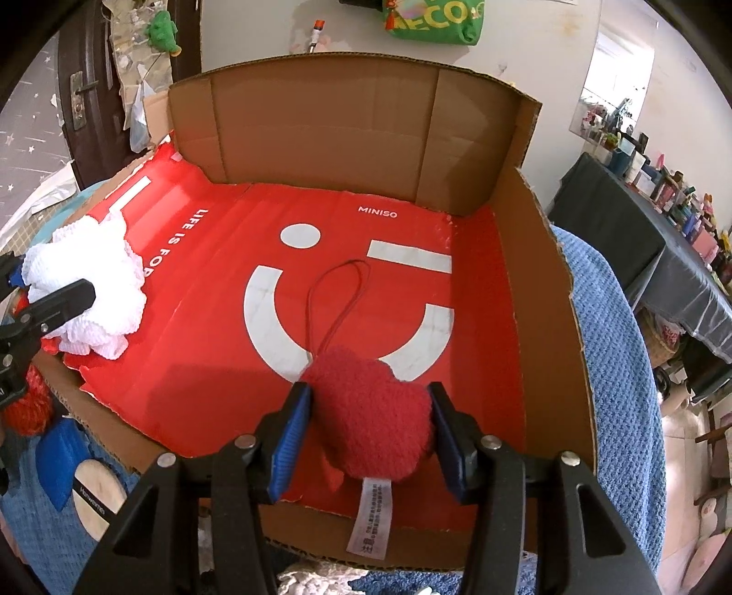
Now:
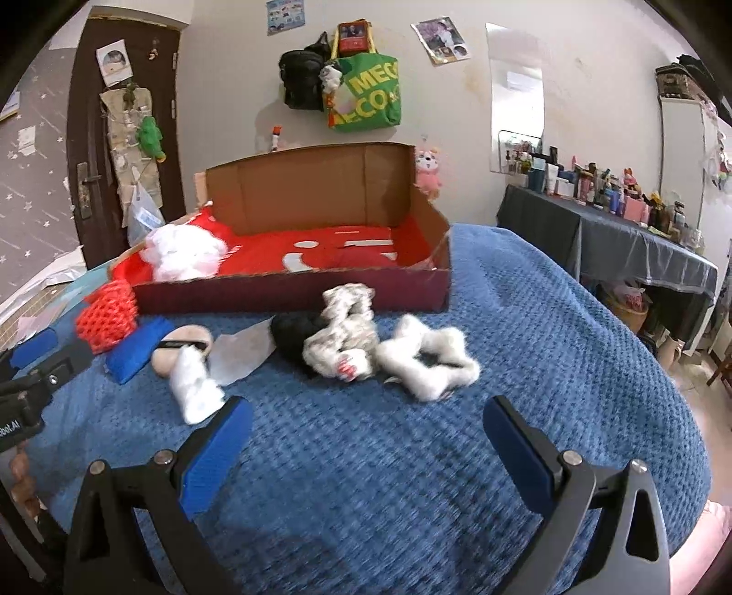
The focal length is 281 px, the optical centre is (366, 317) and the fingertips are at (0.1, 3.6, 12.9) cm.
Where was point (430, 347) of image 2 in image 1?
out of view
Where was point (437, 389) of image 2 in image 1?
out of view
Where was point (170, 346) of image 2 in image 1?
[85, 497]
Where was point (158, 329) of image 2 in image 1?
[71, 446]
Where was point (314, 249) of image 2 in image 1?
[311, 256]
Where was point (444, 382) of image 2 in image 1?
out of view
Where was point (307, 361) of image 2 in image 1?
out of view
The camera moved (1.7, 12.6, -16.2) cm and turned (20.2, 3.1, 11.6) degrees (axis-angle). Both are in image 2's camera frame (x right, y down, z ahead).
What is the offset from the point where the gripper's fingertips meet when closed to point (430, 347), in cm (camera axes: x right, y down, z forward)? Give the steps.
Match in image 1: out of view, so can't triangulate
Depth by eye ≈ 17.3 cm
Right of the camera = (x - centre x) · depth / focal length = (430 - 366) · 17.3 / 281 = 3.9 cm
Down from the camera = (y - centre y) · depth / focal length = (347 - 317) · 17.3 / 281 = 1.8 cm
Offset = (right, down, depth) - fingertips = (3.9, 1.8, 17.3) - (0.1, 3.6, 12.9) = (3.8, -1.8, 4.4) cm
Between the fingers? no
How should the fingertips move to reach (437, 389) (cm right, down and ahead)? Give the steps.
Match in image 1: out of view, so can't triangulate
Depth by eye ≈ 14.3 cm
Right of the camera ≈ 3.8 cm
Down from the camera ≈ 3.8 cm
Offset = (right, down, depth) - fingertips = (3.8, 3.8, 14.3) - (0.1, 3.6, 12.9) = (3.7, 0.2, 1.4) cm
Between the fingers? maybe
